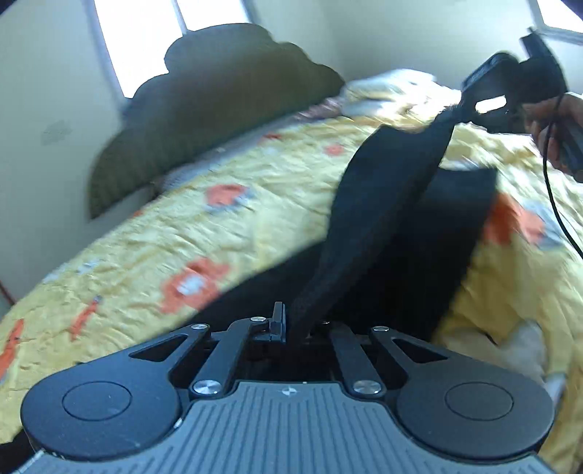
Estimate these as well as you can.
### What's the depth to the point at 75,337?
Roughly 10.6 inches

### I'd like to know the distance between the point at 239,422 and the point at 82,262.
Roughly 27.1 inches

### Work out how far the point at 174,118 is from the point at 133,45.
Roughly 22.8 inches

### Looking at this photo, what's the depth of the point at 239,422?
Roughly 1.9 inches

